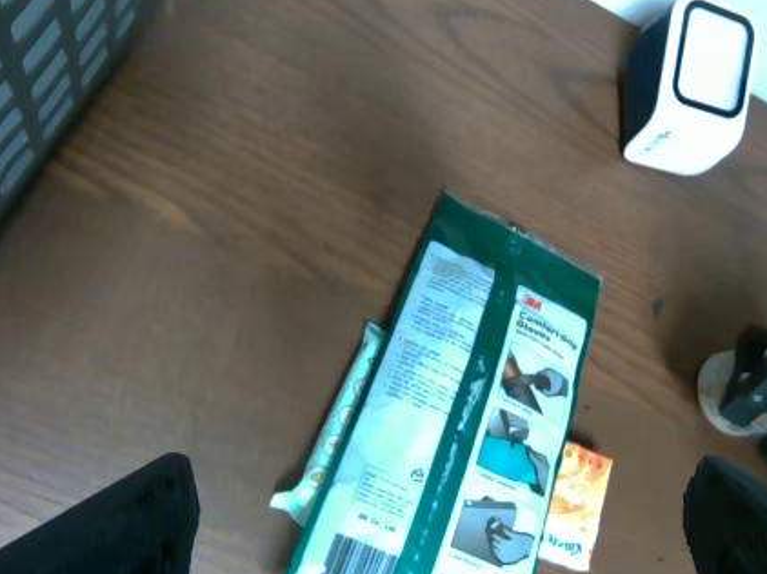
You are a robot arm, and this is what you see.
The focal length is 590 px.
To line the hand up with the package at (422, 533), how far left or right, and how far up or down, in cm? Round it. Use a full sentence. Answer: The sideways and vertical offset from the gripper's axis to the package at (422, 533) is 1 cm to the left and 20 cm down.
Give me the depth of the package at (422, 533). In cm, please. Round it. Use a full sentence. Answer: The distance from the camera to the package at (422, 533) is 33 cm.
